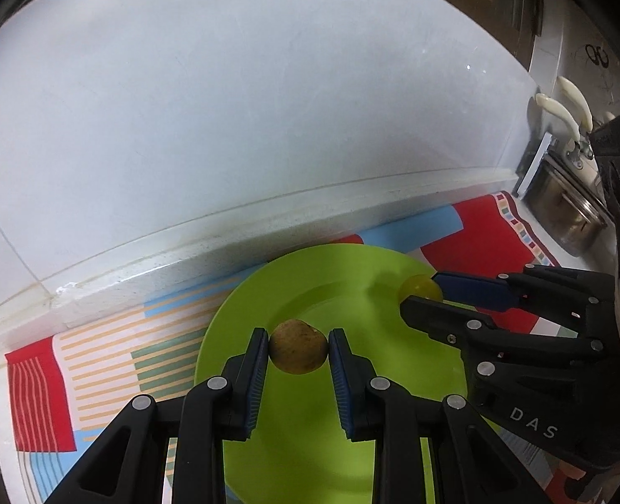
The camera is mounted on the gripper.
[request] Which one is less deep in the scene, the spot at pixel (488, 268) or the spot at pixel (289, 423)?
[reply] the spot at pixel (289, 423)
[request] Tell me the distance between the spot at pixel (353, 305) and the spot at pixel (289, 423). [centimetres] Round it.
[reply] 10 cm
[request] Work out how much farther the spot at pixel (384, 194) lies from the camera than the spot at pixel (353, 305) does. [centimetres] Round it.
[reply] 4 cm
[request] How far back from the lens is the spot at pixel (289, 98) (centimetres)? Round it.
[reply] 14 cm
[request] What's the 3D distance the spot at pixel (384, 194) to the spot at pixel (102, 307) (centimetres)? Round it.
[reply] 26 cm
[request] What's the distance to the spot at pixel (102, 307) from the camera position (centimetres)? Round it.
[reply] 14 cm
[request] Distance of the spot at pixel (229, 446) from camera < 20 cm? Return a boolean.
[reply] true
